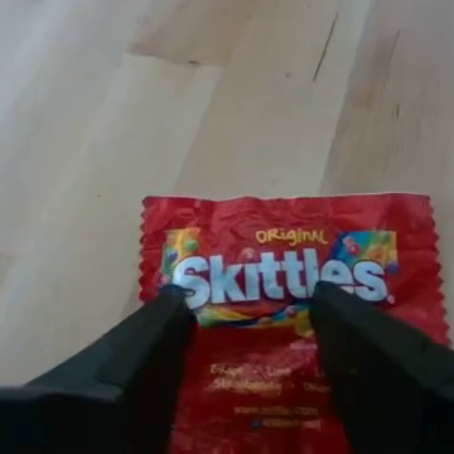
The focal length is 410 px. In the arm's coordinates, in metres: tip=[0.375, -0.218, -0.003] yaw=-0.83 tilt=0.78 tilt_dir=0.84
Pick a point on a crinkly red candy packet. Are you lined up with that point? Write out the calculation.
Crinkly red candy packet: pixel (249, 250)
Going straight down, the gripper lands at: (251, 301)
Gap right in the picture ≈ 0.000 m
Gap up in the picture ≈ 0.010 m
Picture right, in the arm's axes = (cos(yaw), sin(yaw)) = (cos(-0.83), sin(-0.83)) = (0.675, -0.738)
Picture up, in the arm's axes = (-sin(yaw), cos(yaw)) = (0.738, 0.675)
Move = gap right × picture right + gap up × picture up = 0.000 × (0.675, -0.738) + 0.010 × (0.738, 0.675) = (0.007, 0.007) m
New position = tip + move = (0.375, -0.218) + (0.007, 0.007) = (0.382, -0.211) m
Distance to move = √(0.007² + 0.007²) = 0.010 m
Lined up (within 0.02 m)? 0.010 < 0.02, so yes
